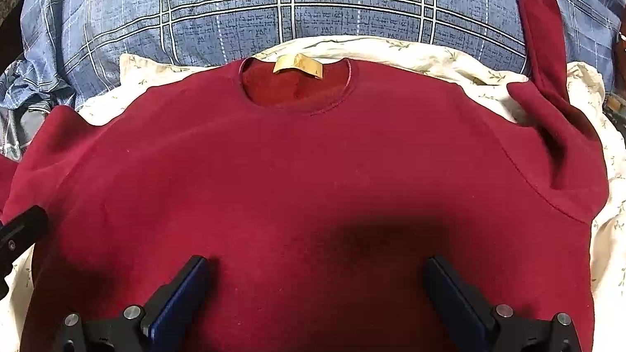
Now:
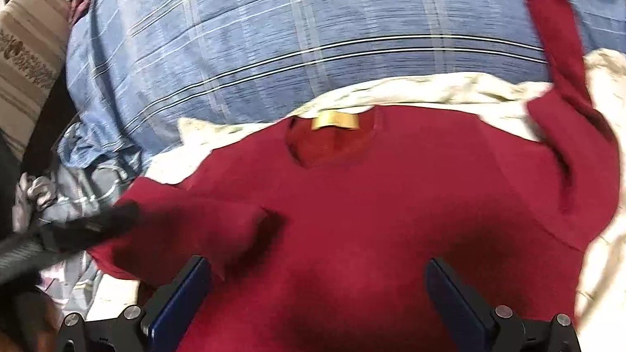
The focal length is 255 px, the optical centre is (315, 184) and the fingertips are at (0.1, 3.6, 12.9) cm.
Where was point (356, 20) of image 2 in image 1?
out of view
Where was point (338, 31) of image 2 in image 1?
out of view
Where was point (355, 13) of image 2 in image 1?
out of view
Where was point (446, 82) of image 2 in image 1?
[425, 51]
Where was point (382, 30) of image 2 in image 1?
out of view
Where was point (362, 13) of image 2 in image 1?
out of view
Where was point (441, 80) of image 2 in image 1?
[421, 49]
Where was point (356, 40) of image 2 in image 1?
out of view
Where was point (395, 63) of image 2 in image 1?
[375, 22]
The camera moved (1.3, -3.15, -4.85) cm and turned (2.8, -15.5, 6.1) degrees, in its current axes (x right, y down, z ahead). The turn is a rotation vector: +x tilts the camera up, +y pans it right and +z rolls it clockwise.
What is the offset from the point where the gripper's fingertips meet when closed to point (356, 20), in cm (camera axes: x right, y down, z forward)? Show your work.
Match in image 1: out of view, so can't triangulate
Depth by eye ≈ 24.5 cm
Right of the camera ≈ 4.8 cm
Down from the camera ≈ -18.7 cm
From the fingertips = (right, down, depth) − fingertips = (4.8, -18.7, 24.5) − (0.1, 3.6, 12.9) = (4.7, -22.3, 11.6) cm
Would the fingertips close on that exact spot? no
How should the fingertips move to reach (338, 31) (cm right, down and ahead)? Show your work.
Match in image 1: out of view, so can't triangulate
Depth by eye ≈ 25.6 cm
Right of the camera ≈ 2.7 cm
Down from the camera ≈ -17.7 cm
From the fingertips = (right, down, depth) − fingertips = (2.7, -17.7, 25.6) − (0.1, 3.6, 12.9) = (2.6, -21.3, 12.7) cm
Would the fingertips close on that exact spot? no
